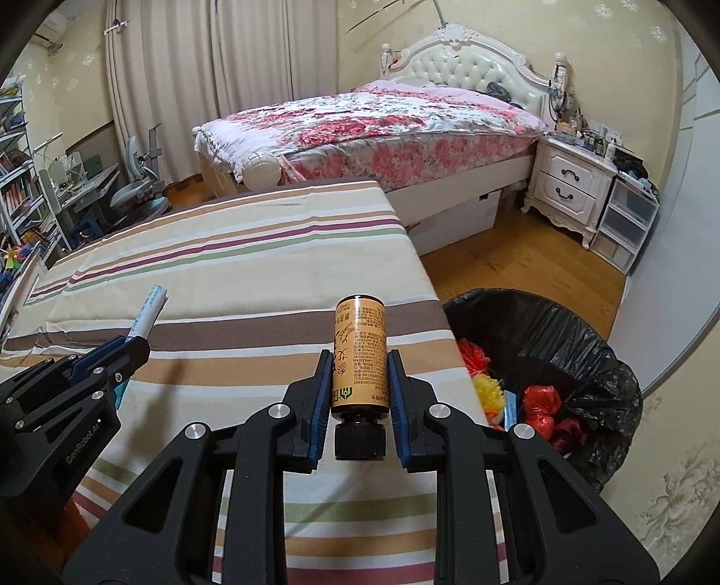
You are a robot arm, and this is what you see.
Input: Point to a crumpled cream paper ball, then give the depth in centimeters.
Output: I'd need a view that shows the crumpled cream paper ball, and this one doesn't.
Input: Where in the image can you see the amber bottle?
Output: (360,355)
